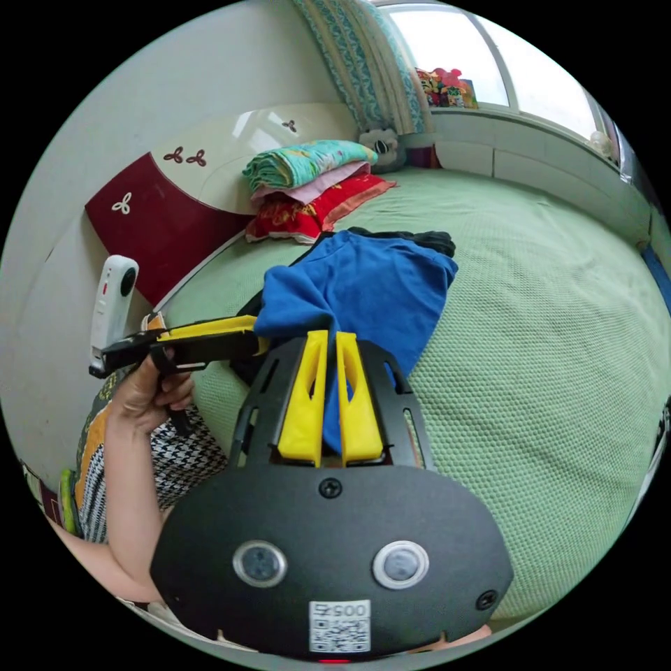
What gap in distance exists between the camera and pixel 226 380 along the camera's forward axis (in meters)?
0.343

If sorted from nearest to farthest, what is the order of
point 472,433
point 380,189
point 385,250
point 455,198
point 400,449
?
1. point 400,449
2. point 472,433
3. point 385,250
4. point 455,198
5. point 380,189

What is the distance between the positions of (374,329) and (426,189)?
34.73 inches

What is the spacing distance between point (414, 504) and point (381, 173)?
154.7 cm

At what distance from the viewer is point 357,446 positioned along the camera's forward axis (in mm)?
63

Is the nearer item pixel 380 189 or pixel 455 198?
pixel 455 198

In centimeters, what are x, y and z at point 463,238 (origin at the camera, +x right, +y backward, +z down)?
(31.4, -40.0, -26.3)

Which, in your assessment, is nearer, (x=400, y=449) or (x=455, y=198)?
(x=400, y=449)

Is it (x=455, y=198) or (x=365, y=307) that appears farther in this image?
(x=455, y=198)

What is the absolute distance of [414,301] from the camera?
250 millimetres

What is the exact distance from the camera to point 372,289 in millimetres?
270

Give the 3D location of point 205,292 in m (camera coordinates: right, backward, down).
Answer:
(-0.466, -0.576, -0.173)

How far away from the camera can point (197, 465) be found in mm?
447

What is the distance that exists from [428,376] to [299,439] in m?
0.213

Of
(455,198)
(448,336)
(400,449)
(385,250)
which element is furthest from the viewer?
(455,198)

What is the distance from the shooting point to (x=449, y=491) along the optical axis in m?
0.042

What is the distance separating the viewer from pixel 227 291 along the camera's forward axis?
537 millimetres

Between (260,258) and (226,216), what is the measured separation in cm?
32.7

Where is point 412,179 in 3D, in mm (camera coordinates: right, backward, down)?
(403, -819, -896)

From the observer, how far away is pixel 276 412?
7.1 cm

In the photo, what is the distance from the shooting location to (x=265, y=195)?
0.668 m

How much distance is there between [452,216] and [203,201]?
0.929 metres

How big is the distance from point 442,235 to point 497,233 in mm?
279
